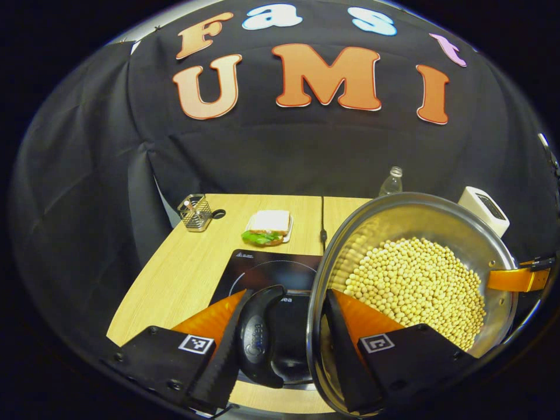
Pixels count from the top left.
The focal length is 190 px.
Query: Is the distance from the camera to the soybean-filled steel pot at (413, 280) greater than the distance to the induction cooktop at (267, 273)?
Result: nope
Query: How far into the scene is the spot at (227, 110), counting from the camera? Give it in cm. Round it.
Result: It's 58cm away.
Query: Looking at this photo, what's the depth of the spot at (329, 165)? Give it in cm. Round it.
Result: Looks like 67cm.
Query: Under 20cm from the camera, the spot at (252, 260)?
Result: nope
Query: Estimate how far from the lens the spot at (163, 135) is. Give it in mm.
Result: That's 673mm.
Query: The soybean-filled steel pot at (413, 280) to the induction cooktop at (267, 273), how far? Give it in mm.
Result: About 290mm, straight-line.
